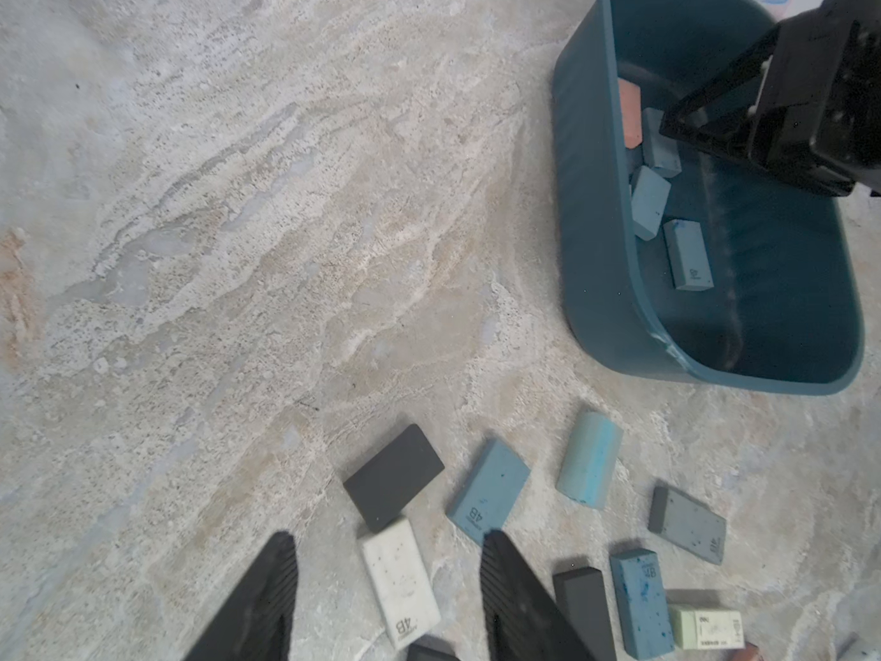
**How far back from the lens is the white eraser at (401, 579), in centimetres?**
about 19.3 centimetres

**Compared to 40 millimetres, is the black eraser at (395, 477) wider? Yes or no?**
no

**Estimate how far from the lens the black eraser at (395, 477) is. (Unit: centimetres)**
about 20.2 centimetres

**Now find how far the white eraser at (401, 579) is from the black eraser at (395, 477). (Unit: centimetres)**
about 4.1 centimetres

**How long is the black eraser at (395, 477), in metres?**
about 0.044 metres

